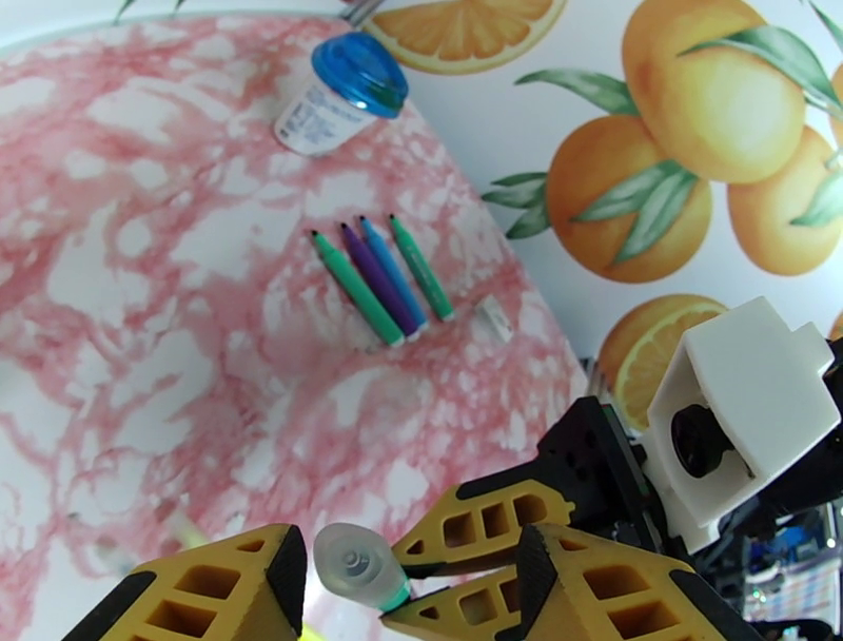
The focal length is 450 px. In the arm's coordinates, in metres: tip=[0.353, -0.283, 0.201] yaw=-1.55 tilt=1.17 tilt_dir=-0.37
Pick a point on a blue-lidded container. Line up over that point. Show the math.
Blue-lidded container: pixel (342, 94)
Going straight down, the gripper lands at: (192, 537)
Gap right in the image: about 0.008 m
Gap up in the image: about 0.317 m
Image right, in the arm's axes = (cos(yaw), sin(yaw)) = (cos(-1.55), sin(-1.55)) = (0.021, -1.000)
Image up, in the arm's axes = (-sin(yaw), cos(yaw)) = (1.000, 0.021)
Move = gap right * image right + gap up * image up = 0.008 * (0.021, -1.000) + 0.317 * (1.000, 0.021) = (0.317, -0.001) m
Goal = tip + move = (0.353, -0.283) + (0.317, -0.001) = (0.670, -0.284) m
Length of the move = sqrt(0.317^2 + (-0.001)^2) = 0.317 m
Lined up to begin with (within 0.02 m)? 0.317 >= 0.02, so no
